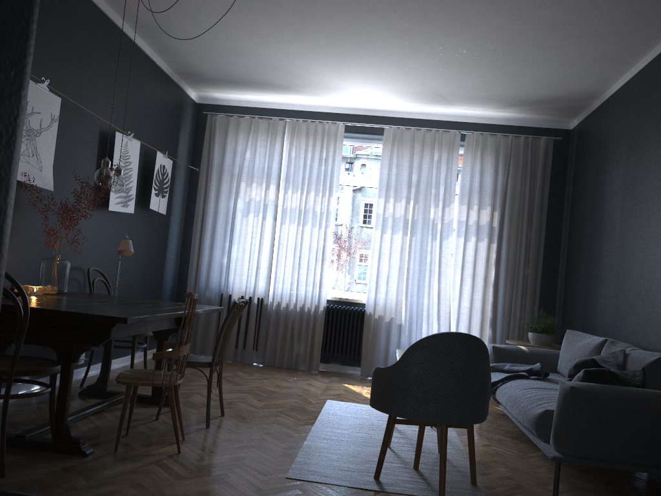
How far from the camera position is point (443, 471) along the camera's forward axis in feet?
9.14

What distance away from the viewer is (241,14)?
447 centimetres

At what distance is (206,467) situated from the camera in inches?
113

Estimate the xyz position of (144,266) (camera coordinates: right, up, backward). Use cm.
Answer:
(-188, -9, -577)

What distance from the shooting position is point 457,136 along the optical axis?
6273 mm

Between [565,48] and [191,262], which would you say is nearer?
[565,48]

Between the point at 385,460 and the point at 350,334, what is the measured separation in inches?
119

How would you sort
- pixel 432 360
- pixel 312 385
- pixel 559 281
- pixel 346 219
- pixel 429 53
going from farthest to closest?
pixel 346 219, pixel 559 281, pixel 312 385, pixel 429 53, pixel 432 360

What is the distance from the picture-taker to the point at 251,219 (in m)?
6.50

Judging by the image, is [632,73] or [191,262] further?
[191,262]

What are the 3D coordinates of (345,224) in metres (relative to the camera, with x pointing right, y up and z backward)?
(0.17, 0.39, -6.74)

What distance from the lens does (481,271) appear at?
6177mm

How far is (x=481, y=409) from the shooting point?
9.46 ft

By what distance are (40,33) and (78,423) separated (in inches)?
100

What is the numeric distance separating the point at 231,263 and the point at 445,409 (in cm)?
412

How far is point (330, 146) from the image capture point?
21.1 feet

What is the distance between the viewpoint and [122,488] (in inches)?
98.4

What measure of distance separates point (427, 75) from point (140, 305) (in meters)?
3.38

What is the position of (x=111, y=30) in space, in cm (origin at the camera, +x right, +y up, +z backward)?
(-180, 186, -471)

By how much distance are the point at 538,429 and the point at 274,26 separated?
3.56 metres

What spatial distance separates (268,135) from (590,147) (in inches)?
134

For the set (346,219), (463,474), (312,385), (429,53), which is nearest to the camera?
(463,474)

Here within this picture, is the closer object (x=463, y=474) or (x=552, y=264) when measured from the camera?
(x=463, y=474)
